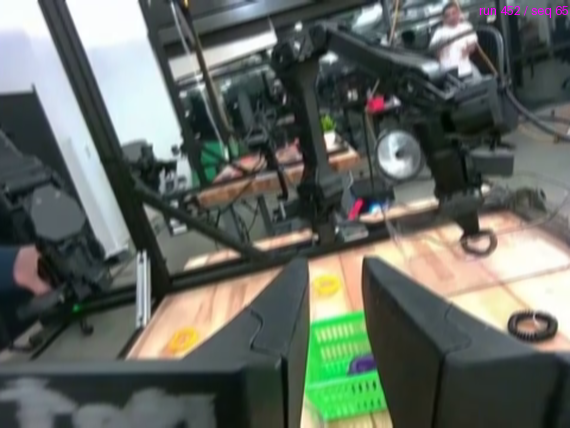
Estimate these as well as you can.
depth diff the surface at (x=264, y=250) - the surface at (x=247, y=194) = -0.994 m
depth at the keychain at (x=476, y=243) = 0.524 m
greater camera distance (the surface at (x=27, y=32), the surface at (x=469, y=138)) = The surface at (x=27, y=32)
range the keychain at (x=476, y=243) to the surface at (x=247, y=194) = 1.375 m
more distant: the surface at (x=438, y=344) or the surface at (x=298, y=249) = The surface at (x=298, y=249)
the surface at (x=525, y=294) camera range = 0.486 m
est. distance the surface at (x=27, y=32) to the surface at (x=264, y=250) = 3.643 m
